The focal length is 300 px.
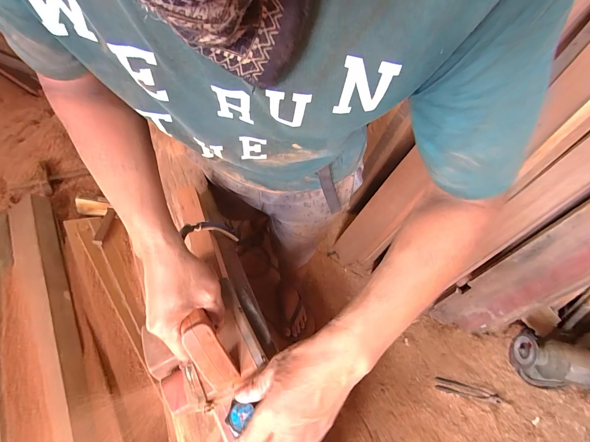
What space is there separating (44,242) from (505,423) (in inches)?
61.57

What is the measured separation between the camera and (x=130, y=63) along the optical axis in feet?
0.84

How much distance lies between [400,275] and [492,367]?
119.4 cm

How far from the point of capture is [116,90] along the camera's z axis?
30.8cm

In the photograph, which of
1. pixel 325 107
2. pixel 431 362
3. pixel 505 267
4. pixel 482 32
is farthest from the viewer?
pixel 431 362

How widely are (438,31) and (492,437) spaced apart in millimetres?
1371

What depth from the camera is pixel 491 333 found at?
1.24 meters

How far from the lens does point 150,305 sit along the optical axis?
0.34 m

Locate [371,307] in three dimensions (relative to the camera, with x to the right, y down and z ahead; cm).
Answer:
(8.1, 9.2, 31.6)

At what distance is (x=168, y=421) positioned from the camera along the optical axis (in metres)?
0.57

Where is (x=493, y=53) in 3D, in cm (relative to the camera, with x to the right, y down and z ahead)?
(13.9, -11.7, 20.9)

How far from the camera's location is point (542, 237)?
90.8 cm

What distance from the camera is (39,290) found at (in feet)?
2.15

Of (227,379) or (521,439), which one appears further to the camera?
(521,439)

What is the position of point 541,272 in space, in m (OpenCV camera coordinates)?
(0.772, 0.161, 0.934)

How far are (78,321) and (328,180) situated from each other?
63.5 cm

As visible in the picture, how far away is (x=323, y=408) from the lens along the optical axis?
0.30m

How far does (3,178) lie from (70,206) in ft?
1.22

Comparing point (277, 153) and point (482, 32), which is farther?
point (277, 153)

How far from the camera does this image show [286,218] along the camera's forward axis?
0.70 metres

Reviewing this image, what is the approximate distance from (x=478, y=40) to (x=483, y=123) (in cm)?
7.5

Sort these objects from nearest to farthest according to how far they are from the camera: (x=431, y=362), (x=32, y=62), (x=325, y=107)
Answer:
(x=325, y=107) < (x=32, y=62) < (x=431, y=362)

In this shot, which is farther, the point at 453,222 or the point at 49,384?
the point at 49,384
